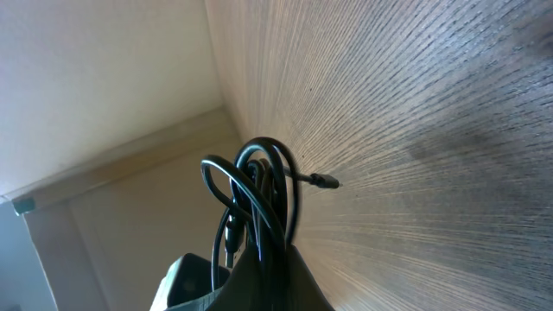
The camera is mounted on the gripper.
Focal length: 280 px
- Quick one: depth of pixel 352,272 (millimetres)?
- approx. 350 mm
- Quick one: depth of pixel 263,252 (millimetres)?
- approx. 87 mm
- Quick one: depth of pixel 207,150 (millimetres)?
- approx. 961 mm
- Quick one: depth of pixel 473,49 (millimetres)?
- approx. 96 mm
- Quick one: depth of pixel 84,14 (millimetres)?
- approx. 453 mm
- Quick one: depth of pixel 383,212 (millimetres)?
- approx. 208 mm
